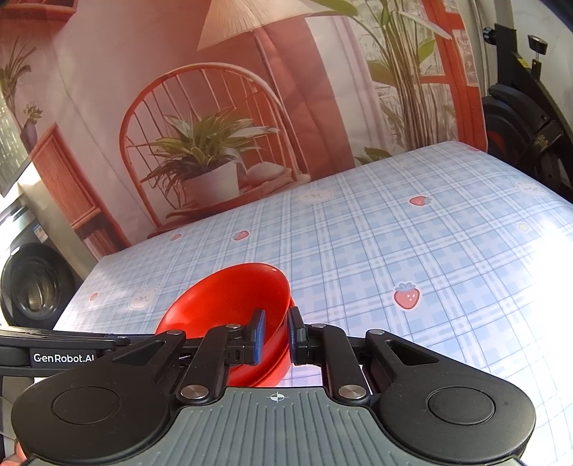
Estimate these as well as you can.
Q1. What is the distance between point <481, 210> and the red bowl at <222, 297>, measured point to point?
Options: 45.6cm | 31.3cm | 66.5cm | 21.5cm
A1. 31.3cm

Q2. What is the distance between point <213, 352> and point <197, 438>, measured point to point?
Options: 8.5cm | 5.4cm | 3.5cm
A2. 3.5cm

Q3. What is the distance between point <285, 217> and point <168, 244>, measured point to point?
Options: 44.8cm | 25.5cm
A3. 25.5cm

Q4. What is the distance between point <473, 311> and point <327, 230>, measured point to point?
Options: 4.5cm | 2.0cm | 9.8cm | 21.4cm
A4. 21.4cm

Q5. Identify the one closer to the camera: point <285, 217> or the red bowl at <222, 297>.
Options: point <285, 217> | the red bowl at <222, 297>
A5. the red bowl at <222, 297>

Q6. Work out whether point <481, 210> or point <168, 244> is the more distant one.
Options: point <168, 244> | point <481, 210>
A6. point <168, 244>

